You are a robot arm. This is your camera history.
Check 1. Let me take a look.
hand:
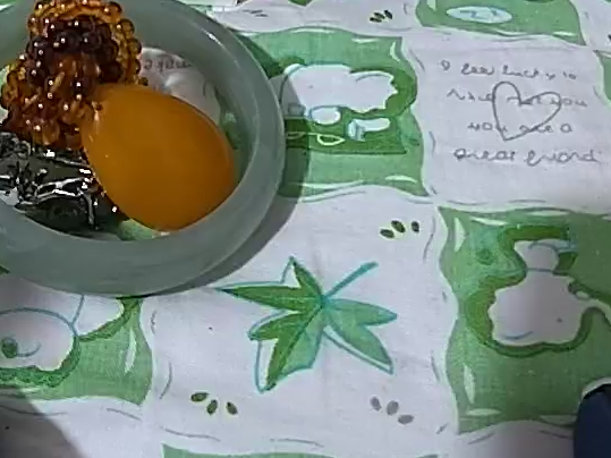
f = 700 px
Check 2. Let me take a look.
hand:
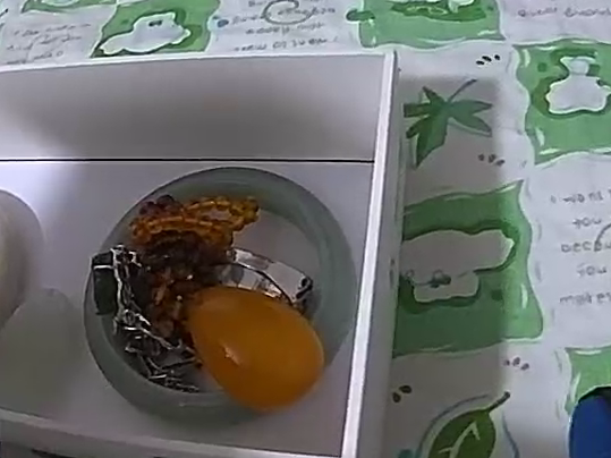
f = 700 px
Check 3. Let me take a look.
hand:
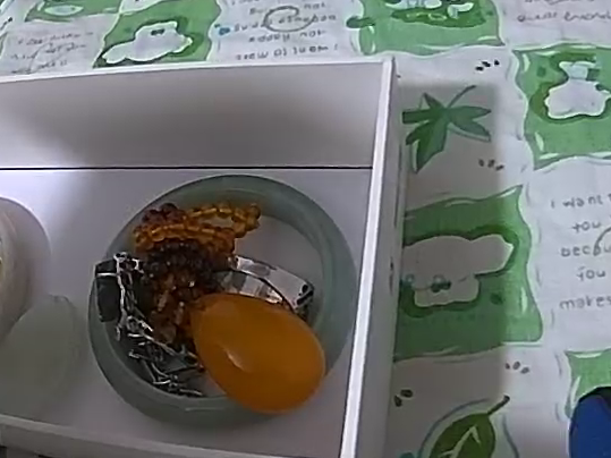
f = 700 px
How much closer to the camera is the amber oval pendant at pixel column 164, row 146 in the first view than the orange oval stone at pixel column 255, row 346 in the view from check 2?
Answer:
1.1 in.
